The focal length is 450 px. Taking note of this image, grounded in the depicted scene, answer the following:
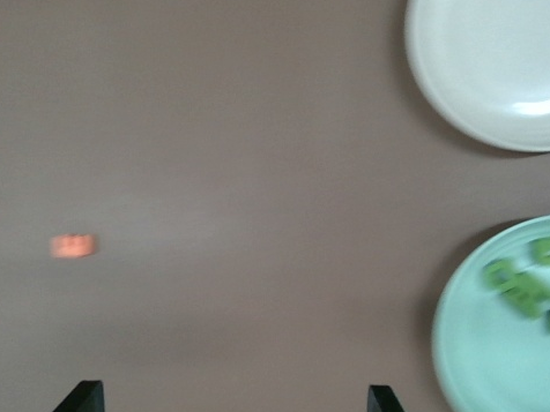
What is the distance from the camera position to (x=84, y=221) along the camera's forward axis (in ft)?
1.423

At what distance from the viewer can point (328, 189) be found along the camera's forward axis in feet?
1.302

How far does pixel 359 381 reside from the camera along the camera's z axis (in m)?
0.387

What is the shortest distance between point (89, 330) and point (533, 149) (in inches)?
16.66

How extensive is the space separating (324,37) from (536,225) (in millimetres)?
234

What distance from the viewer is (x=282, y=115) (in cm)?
40.5

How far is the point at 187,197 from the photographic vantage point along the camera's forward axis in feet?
1.370

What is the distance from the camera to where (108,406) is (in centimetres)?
42.4

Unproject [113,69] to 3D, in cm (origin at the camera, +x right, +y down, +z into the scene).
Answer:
(-15.4, -13.0, 43.3)

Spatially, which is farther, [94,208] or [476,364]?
[94,208]

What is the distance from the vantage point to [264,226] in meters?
0.405

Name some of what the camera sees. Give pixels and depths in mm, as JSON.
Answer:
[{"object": "green plate", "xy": [539, 394], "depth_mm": 357}]

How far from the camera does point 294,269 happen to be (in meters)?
0.399

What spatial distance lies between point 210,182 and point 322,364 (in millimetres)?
193

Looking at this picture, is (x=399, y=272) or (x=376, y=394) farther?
(x=399, y=272)

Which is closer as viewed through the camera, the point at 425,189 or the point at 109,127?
the point at 425,189

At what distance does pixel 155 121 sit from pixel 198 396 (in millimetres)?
263

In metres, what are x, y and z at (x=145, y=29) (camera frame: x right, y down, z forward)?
(-0.122, -0.166, 0.429)
